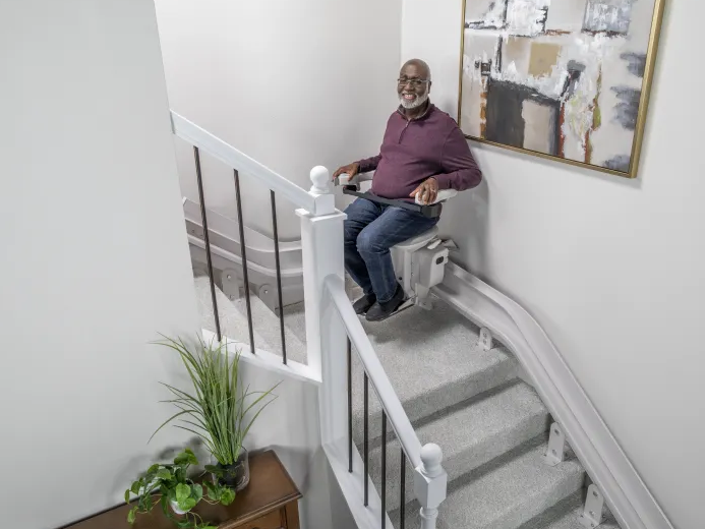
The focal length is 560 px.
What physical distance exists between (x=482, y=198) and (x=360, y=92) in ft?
2.79

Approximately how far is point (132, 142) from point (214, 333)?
67cm

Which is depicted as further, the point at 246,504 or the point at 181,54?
the point at 181,54

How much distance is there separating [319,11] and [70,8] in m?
1.52

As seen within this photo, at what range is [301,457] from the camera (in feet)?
6.91

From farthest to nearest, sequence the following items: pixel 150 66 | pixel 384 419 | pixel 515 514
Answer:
pixel 515 514, pixel 384 419, pixel 150 66

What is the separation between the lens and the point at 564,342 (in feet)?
7.60

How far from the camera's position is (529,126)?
222cm

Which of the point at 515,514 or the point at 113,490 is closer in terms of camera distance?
the point at 113,490

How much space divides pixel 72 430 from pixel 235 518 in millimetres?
545

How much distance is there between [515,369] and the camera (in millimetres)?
2622

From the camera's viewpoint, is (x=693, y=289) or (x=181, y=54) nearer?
(x=693, y=289)

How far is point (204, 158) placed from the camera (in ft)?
8.68

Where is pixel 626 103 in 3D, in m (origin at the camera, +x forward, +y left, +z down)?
(1.84, -0.91, -0.54)

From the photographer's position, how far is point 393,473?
2193 millimetres

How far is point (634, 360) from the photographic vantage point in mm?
2025

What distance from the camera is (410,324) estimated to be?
2.79 meters

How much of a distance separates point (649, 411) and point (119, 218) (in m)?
1.88

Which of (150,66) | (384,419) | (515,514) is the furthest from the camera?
(515,514)

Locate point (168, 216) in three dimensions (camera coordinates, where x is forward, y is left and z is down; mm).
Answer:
(1596, 514, -135)

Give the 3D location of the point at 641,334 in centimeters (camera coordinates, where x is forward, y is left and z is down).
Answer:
(198, -103, 25)

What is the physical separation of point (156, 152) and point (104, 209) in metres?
0.20

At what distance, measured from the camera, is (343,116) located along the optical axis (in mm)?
2869
